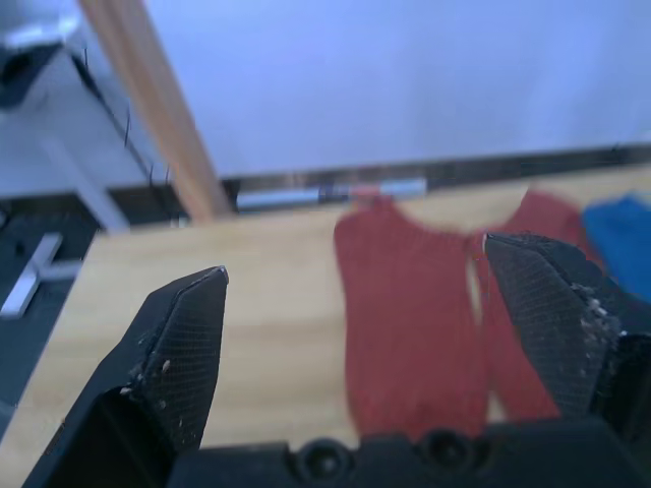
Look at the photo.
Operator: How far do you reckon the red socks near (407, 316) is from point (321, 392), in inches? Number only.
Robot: 2.9
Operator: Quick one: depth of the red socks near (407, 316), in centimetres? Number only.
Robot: 26.7
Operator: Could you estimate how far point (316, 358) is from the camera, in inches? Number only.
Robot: 10.1
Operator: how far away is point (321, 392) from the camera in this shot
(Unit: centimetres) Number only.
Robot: 24.1
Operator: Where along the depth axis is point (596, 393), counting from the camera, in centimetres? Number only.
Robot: 6.4
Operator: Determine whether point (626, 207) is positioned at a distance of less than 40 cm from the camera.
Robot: Yep
